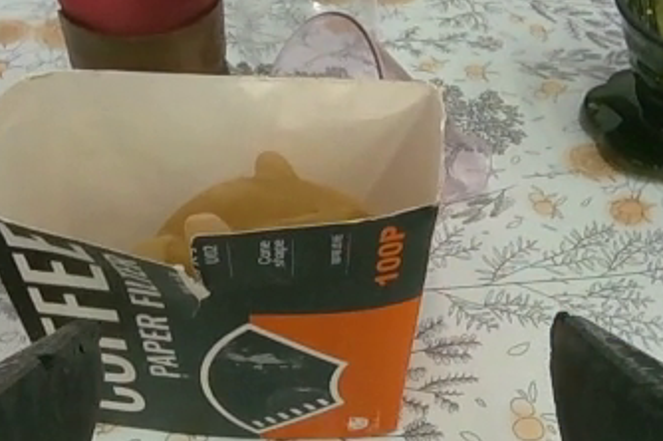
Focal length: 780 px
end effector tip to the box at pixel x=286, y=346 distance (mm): 108
